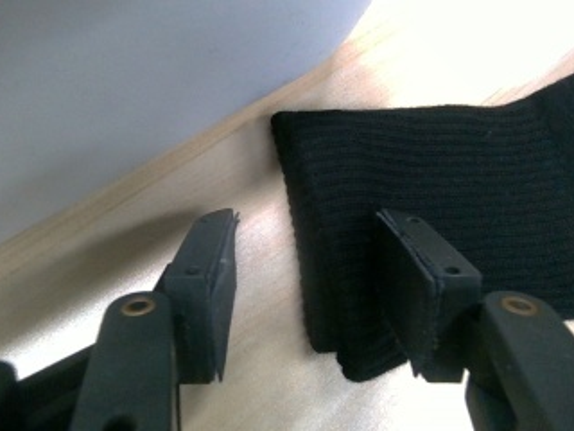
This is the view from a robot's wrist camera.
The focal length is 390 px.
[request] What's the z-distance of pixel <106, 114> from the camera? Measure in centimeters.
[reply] 7.1 centimeters, roughly.
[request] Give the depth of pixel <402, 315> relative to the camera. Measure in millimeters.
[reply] Somewhere near 83 millimeters.
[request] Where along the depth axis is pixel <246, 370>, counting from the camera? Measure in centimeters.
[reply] I'd estimate 10.5 centimeters.
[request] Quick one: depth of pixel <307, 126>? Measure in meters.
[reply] 0.103 meters or so.
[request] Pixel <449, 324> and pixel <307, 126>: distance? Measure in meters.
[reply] approx 0.059 meters
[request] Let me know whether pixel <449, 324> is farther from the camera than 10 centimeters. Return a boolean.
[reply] false
